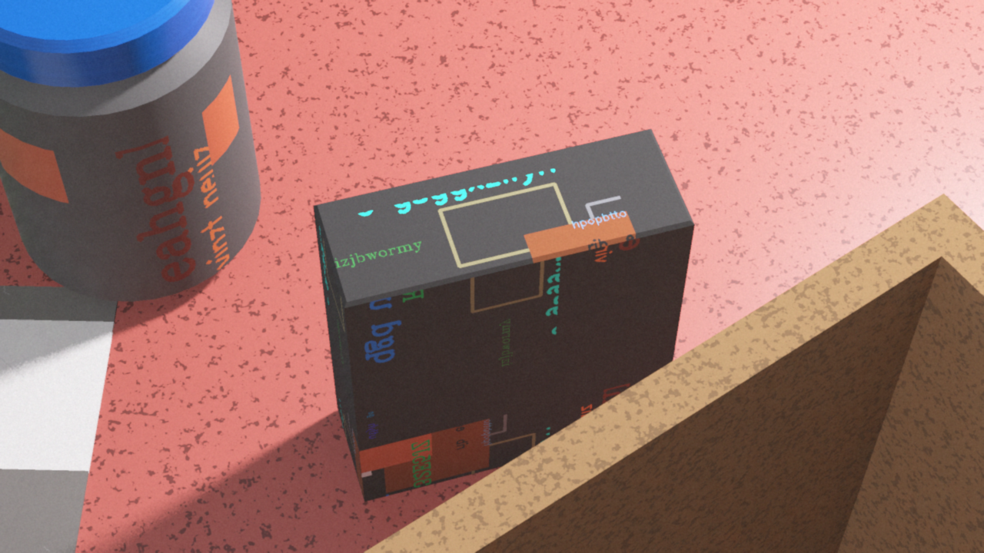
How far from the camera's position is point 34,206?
444mm

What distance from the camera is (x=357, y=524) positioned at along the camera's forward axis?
43.9 centimetres

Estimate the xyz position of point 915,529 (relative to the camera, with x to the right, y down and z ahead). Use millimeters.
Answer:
(58, 35, 250)

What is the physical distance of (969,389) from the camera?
0.222 metres

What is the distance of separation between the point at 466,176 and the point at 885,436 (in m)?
0.165

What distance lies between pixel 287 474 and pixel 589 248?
4.29 inches

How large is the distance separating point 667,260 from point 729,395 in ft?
0.635

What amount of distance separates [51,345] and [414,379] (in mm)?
114

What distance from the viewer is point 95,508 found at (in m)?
0.441

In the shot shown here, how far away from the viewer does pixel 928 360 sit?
227 millimetres

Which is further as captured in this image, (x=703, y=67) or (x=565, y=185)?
(x=703, y=67)

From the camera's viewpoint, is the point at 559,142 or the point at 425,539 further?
the point at 559,142

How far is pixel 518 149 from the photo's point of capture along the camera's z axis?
50.7 cm

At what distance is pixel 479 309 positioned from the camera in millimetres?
389

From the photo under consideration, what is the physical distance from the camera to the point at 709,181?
50.1 centimetres

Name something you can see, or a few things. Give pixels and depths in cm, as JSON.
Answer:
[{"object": "box", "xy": [498, 305], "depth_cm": 39.0}]

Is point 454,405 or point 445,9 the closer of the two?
point 454,405

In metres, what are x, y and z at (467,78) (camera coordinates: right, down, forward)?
(-0.007, -0.056, 0.522)
